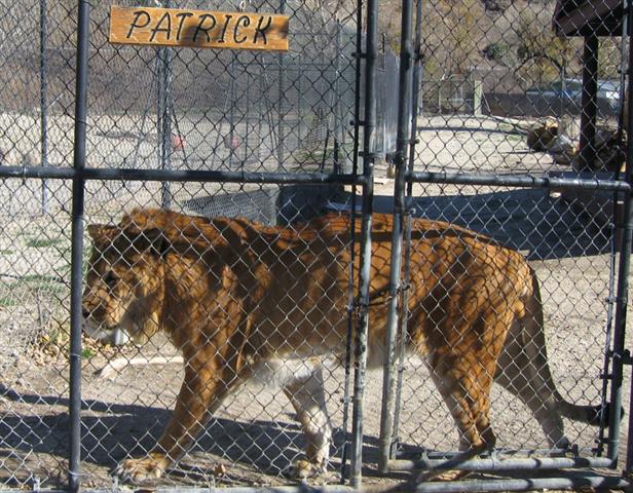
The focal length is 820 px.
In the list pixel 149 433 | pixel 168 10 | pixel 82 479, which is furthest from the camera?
pixel 149 433

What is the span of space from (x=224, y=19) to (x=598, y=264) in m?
7.62

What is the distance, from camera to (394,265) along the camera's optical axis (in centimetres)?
400

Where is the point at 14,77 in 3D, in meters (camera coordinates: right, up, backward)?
(-3.55, 1.99, -9.59)

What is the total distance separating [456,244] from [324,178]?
42.9 inches

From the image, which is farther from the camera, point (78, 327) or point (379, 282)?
point (379, 282)

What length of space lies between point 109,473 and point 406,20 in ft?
9.62

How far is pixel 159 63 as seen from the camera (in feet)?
28.1

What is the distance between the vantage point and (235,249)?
4.72 m

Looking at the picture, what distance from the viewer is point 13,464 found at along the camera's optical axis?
4574mm

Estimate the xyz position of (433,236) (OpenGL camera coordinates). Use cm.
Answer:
(65, 5, -458)

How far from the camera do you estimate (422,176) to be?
3967 mm

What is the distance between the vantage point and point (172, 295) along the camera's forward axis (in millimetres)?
4652

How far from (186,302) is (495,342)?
1.75 metres

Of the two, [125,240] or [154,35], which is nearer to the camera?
[154,35]

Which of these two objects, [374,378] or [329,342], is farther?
[374,378]

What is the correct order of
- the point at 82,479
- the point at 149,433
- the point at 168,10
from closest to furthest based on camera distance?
the point at 168,10, the point at 82,479, the point at 149,433

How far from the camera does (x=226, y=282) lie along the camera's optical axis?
4645 millimetres

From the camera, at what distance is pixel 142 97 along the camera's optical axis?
33.0 feet

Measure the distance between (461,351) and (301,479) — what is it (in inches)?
46.4

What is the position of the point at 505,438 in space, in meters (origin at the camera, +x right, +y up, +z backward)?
(1.21, -1.23, -5.25)

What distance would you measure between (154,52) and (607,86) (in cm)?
1428

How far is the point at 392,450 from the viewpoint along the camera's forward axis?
14.2 feet
